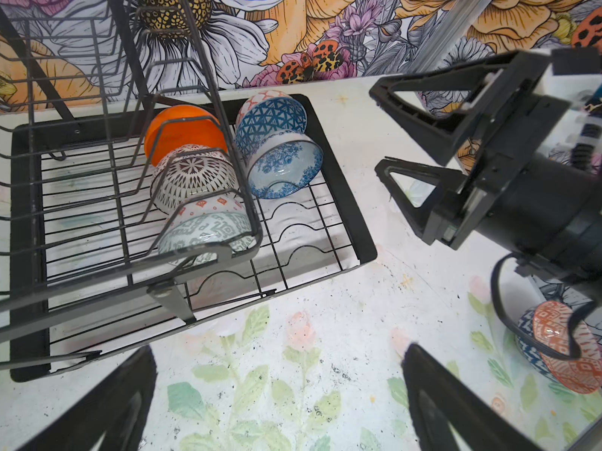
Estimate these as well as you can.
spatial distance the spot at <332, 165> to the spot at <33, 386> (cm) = 45.2
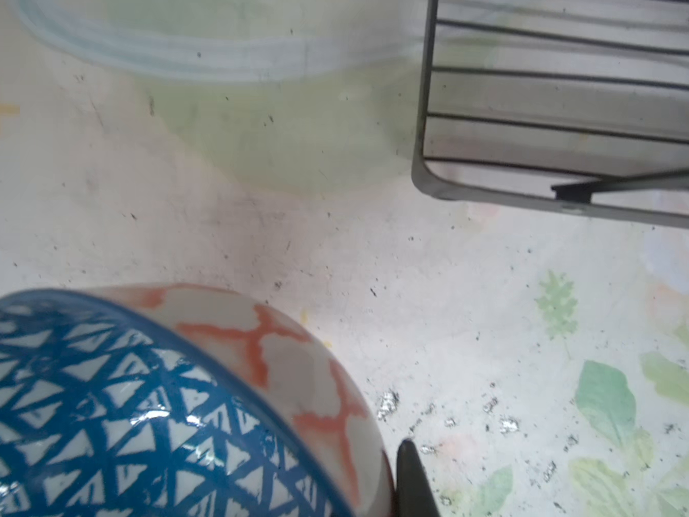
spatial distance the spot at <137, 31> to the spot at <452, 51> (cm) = 15.3
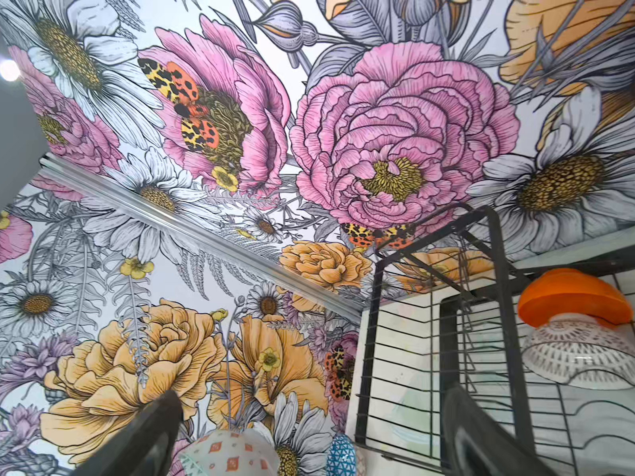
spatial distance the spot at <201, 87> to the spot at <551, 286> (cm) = 56.2
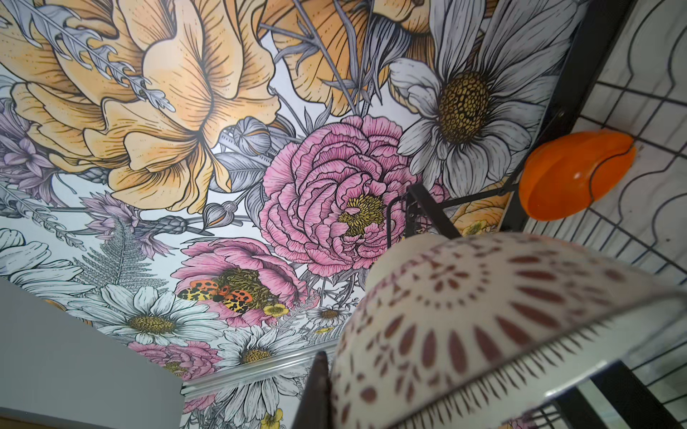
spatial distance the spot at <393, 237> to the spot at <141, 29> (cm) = 47.2
